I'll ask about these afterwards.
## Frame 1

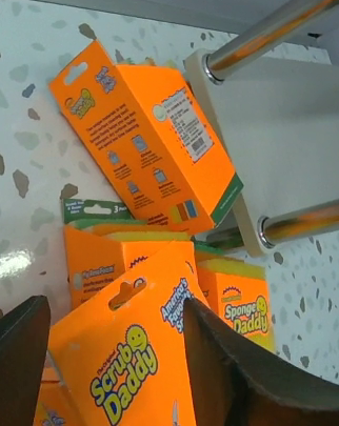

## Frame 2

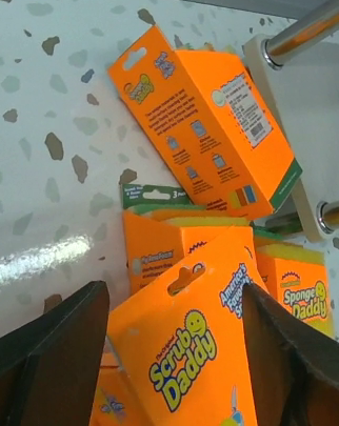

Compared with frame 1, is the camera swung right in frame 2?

no

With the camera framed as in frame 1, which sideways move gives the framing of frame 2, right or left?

left

